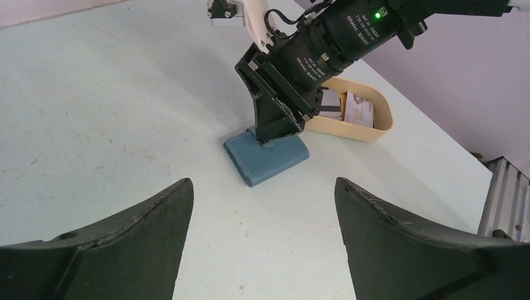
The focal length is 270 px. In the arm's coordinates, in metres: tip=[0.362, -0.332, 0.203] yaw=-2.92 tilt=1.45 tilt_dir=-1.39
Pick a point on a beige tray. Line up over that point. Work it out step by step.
Beige tray: pixel (335, 127)
Going straight down, the gripper lands at: (211, 253)
Gap right in the picture ≈ 0.173 m
Gap up in the picture ≈ 0.195 m
Picture right, in the arm's axes = (cos(yaw), sin(yaw)) = (cos(-2.92), sin(-2.92)) = (-0.976, -0.220)
Picture up, in the arm's axes = (-sin(yaw), cos(yaw)) = (0.220, -0.976)
Move = gap right × picture right + gap up × picture up = 0.173 × (-0.976, -0.220) + 0.195 × (0.220, -0.976) = (-0.126, -0.228) m
Target = tip + move = (0.362, -0.332) + (-0.126, -0.228) = (0.236, -0.560) m
Length of the move = √((-0.126)² + (-0.228)²) = 0.260 m
Lined up to begin with (within 0.02 m)? 0.260 ≥ 0.02, so no
